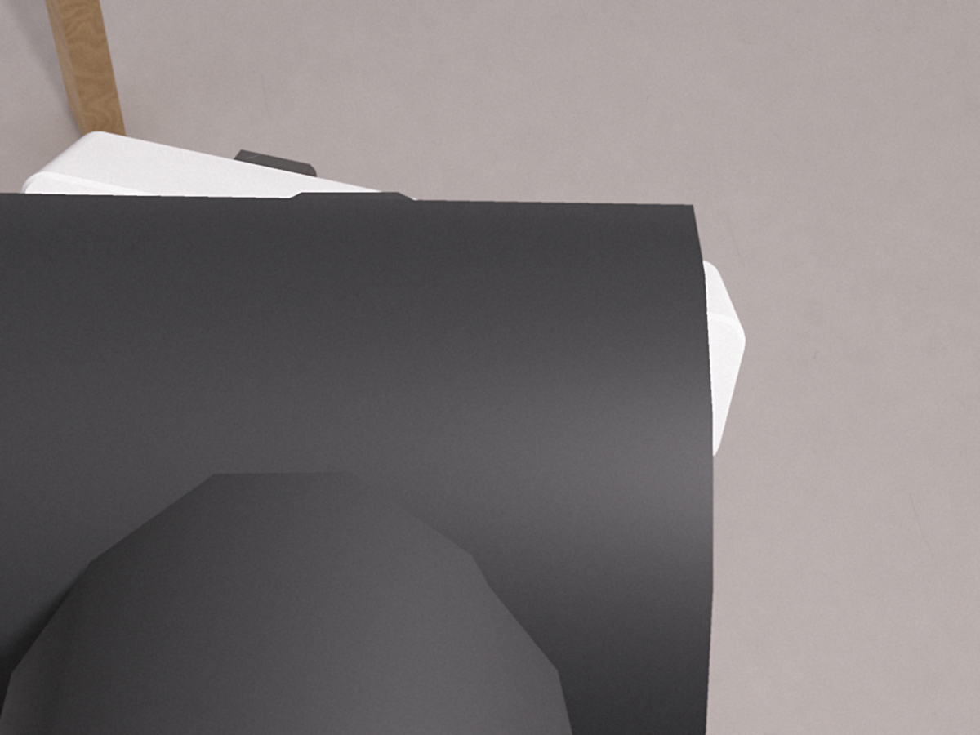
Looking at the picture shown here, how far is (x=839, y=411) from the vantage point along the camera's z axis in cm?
204.0

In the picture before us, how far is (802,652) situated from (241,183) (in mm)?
1507

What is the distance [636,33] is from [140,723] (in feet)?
7.064

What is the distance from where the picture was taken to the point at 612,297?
27.1 cm

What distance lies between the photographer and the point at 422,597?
0.813ft

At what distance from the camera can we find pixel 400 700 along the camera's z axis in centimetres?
23.4

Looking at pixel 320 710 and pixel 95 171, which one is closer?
pixel 320 710

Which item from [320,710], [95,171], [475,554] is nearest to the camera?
[320,710]

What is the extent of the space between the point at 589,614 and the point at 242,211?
0.075 m

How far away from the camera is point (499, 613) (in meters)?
0.255

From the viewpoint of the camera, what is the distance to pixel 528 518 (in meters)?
0.258

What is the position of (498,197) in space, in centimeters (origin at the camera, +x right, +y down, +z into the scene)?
(0.9, -17.8, 219.4)

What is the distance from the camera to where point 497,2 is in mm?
2360

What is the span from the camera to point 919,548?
195.2 centimetres

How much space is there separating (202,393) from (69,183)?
16.9cm

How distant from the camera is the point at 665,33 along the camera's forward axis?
2334 mm

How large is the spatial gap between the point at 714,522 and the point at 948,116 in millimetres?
585

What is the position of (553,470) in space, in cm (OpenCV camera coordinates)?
(0.8, 1.3, 25.9)

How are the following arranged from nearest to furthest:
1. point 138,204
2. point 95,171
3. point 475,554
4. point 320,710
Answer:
point 320,710 → point 475,554 → point 138,204 → point 95,171

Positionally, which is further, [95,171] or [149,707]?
[95,171]

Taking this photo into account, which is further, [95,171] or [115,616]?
[95,171]

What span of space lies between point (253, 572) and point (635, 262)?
0.221ft

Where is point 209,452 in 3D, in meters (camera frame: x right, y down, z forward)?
(-0.035, 0.011, 0.260)
